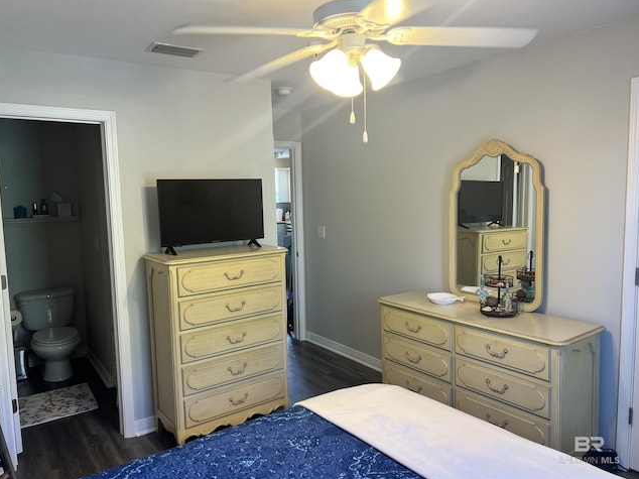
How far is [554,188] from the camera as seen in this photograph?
2.77m

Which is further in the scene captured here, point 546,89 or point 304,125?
point 304,125

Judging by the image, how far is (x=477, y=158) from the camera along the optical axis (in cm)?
314

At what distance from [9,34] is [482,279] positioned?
9.97ft

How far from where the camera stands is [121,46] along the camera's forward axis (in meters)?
2.66

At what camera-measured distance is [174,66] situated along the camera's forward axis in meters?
3.11

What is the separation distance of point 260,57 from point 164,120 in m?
0.77

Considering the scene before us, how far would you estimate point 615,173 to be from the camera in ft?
8.21

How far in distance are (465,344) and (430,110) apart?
5.59ft

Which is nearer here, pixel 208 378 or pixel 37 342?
pixel 208 378

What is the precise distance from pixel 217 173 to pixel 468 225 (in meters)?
1.79

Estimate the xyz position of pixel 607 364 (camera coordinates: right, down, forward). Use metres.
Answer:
(1.58, 0.68, 2.60)

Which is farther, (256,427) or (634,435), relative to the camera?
(634,435)

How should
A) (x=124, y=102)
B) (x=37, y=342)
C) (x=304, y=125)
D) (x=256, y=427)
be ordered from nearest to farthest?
(x=256, y=427), (x=124, y=102), (x=37, y=342), (x=304, y=125)

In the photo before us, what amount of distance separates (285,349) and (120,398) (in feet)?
3.68

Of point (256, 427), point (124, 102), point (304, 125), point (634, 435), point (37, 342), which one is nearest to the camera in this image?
point (256, 427)

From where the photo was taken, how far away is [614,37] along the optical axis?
2456 mm

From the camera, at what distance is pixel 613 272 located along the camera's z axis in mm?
2547

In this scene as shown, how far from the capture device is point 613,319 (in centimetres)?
256

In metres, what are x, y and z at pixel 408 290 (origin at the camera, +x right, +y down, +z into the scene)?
(0.70, 0.41, 3.75)

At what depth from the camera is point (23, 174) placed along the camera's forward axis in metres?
4.28

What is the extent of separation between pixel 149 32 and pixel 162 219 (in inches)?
43.0

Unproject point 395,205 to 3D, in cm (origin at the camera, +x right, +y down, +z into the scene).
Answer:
(61, -27, 382)
